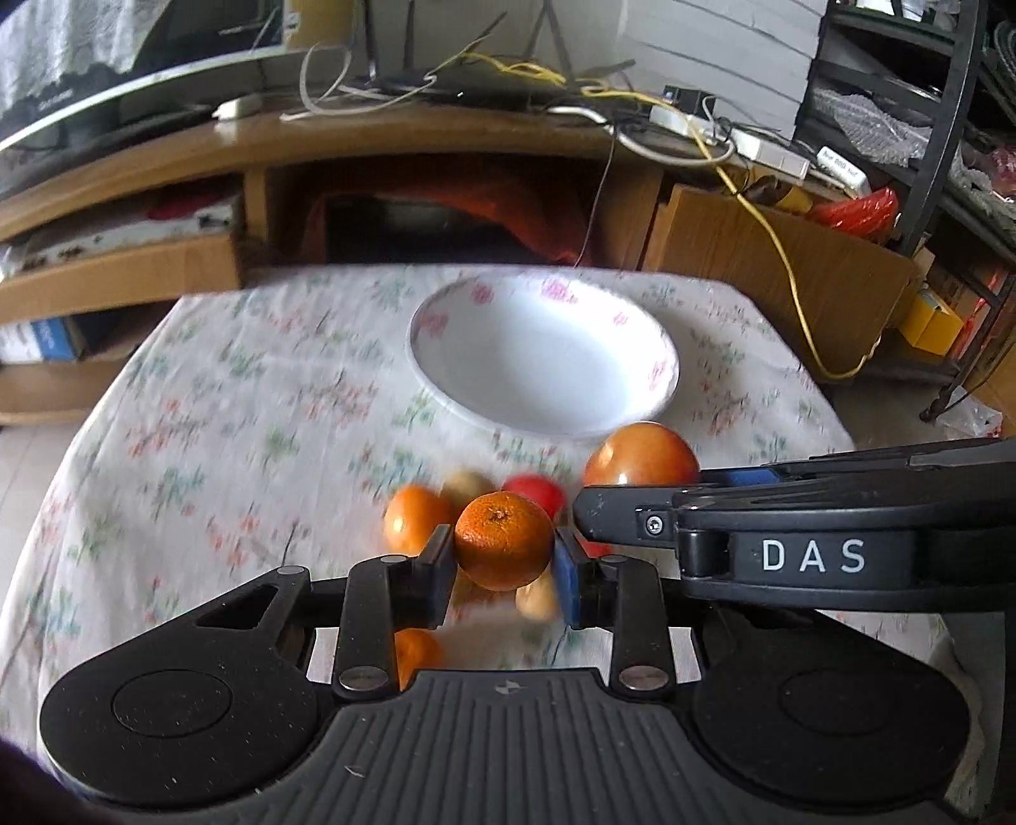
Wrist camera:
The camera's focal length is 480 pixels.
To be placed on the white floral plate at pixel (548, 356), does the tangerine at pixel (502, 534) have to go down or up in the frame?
up

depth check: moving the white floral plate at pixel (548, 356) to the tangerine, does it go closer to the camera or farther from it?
closer

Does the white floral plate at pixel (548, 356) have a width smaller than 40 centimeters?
yes

